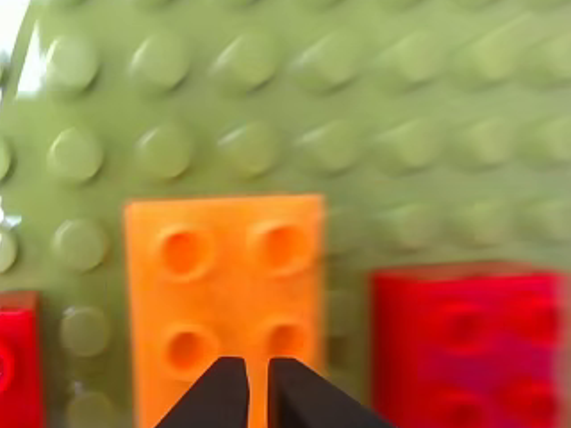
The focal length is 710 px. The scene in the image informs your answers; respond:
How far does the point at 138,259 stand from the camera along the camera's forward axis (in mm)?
117

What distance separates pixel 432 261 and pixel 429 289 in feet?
0.06

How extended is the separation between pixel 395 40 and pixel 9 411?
0.325ft

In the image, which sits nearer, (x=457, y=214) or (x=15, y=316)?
(x=15, y=316)

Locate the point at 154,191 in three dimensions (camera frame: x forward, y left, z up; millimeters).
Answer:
(132, 25, 4)

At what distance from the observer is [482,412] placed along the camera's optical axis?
0.441ft

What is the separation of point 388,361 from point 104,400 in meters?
0.06

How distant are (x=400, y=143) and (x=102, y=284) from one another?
65 mm

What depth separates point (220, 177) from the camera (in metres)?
0.14

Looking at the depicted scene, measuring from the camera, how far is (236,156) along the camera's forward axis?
13.5 centimetres

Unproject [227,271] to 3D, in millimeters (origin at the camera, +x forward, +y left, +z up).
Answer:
(119, 10, -10)

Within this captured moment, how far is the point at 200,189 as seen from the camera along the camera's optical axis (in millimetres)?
135

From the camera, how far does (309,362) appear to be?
0.12 metres

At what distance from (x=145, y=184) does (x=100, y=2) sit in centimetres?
3.4

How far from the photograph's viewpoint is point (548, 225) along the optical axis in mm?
155

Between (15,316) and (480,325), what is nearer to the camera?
(15,316)

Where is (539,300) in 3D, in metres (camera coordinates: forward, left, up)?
(0.135, -0.047, -0.016)

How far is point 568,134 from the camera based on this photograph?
0.503 ft

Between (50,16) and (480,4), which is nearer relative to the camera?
(50,16)

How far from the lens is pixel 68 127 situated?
12.7cm
